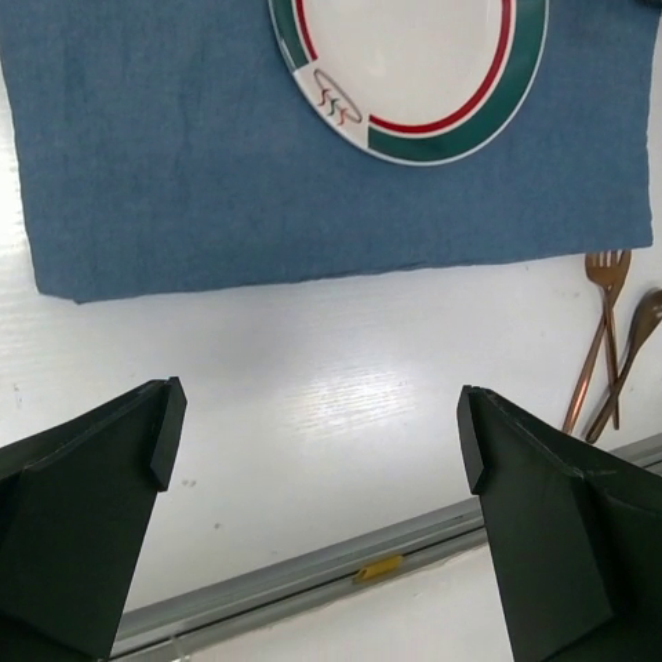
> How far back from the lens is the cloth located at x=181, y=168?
Measured from the camera, the cloth is 30.8 cm away.
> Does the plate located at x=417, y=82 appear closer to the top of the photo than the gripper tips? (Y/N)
Y.
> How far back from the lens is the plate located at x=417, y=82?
Measured from the camera, the plate is 35.9 cm away.
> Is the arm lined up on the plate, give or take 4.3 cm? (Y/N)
N
